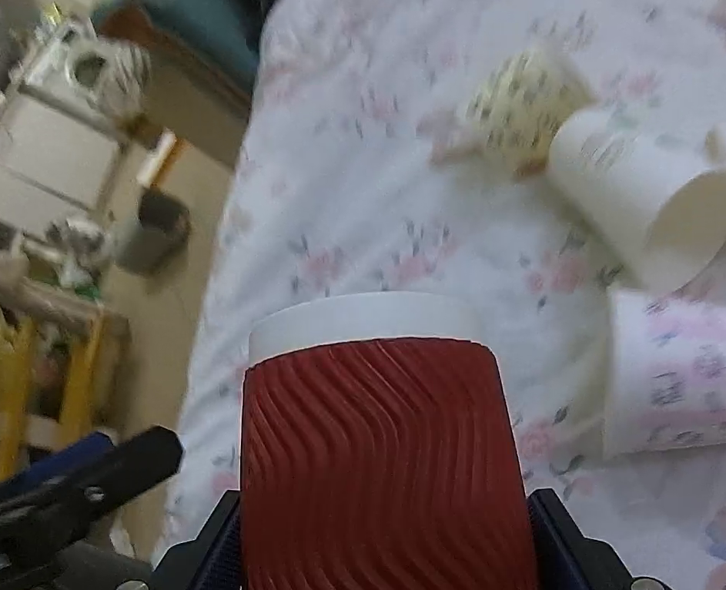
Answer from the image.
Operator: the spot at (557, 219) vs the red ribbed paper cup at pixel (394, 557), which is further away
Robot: spot at (557, 219)
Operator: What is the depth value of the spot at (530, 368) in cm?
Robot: 22.6
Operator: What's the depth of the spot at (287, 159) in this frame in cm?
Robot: 39.1
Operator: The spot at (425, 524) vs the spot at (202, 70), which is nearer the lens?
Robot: spot at (425, 524)
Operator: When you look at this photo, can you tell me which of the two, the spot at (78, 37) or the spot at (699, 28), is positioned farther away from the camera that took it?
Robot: spot at (78, 37)
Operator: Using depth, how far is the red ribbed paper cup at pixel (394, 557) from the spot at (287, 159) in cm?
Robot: 36.1
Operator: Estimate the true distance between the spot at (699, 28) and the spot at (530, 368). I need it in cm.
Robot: 28.7
